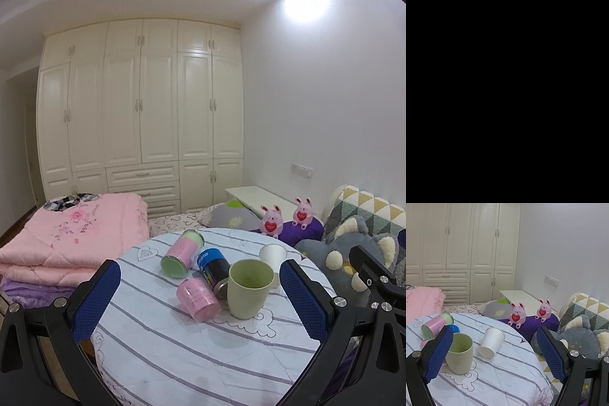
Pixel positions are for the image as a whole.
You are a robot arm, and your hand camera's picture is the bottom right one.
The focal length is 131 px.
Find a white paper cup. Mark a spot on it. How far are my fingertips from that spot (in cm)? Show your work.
Where the fingertips would meet: pixel (495, 329), depth ≈ 12.9 cm
White paper cup: pixel (491, 342), depth ≈ 37.9 cm
Forward = object depth − fingertip depth = 37.9 − 12.9 = 25.0 cm
Right of the fingertips ≈ -0.9 cm
Down from the fingertips ≈ 11.3 cm
Total distance = √(forward² + right² + down²) = √(25.0² + (-0.9)² + 11.3²) = 27.4 cm
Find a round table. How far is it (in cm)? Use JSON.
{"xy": [496, 381], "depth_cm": 28.9}
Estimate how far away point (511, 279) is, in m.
2.318
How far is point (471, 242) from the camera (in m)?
1.932
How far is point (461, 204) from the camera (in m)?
1.679
